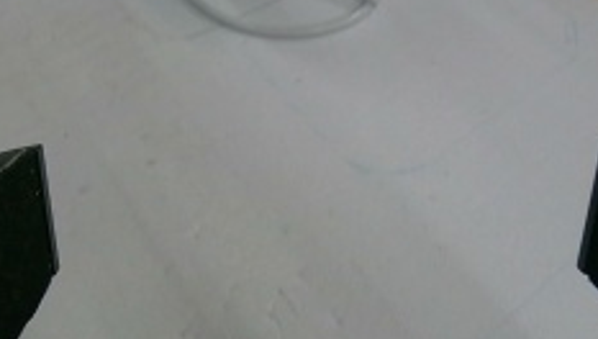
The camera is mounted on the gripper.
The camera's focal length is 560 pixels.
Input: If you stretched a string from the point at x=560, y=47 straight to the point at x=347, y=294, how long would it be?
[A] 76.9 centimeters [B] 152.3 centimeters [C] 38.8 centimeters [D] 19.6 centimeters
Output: D
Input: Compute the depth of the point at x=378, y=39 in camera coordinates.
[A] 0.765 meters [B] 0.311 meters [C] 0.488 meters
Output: B
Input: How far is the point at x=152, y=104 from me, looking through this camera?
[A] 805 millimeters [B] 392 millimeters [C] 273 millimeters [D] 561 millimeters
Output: C
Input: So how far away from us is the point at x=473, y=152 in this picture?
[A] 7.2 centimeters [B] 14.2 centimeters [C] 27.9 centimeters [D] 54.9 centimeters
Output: C
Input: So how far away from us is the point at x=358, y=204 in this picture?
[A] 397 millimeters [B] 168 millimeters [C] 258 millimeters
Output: C
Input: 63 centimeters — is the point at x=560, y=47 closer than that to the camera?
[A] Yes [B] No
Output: A
